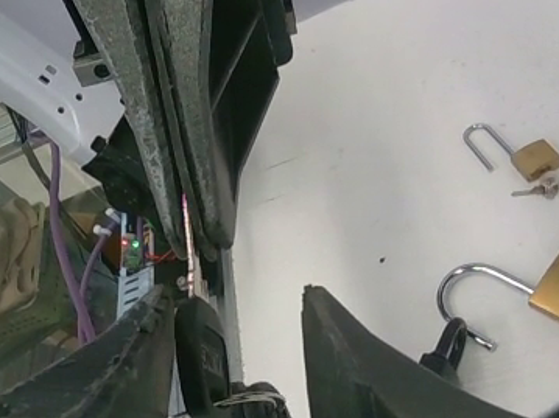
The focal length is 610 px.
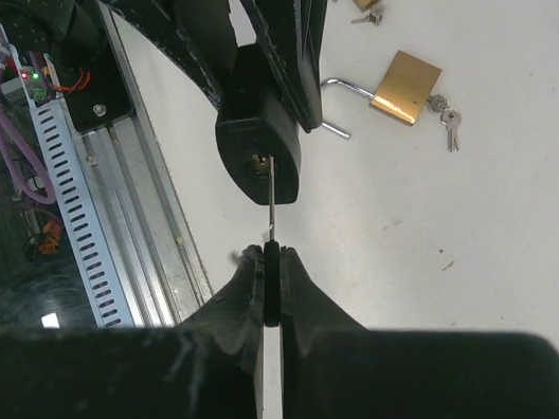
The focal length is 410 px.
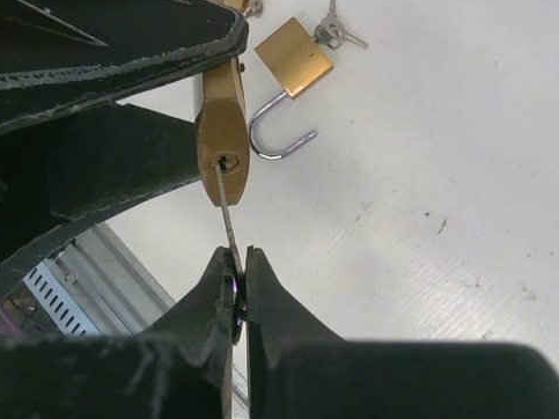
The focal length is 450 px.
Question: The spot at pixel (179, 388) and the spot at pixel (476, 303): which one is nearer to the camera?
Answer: The spot at pixel (179, 388).

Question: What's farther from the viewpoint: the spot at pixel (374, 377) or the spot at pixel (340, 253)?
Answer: The spot at pixel (340, 253).

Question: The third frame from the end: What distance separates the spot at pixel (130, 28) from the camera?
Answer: ~5.9 inches.

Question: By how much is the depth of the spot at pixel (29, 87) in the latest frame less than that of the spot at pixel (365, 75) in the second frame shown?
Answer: 13.4 inches.

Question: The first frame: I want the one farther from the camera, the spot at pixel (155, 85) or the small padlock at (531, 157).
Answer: The small padlock at (531, 157).

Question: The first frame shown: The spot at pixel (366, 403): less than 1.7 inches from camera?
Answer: Nope.

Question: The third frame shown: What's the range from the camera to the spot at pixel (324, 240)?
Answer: ~17.0 inches.

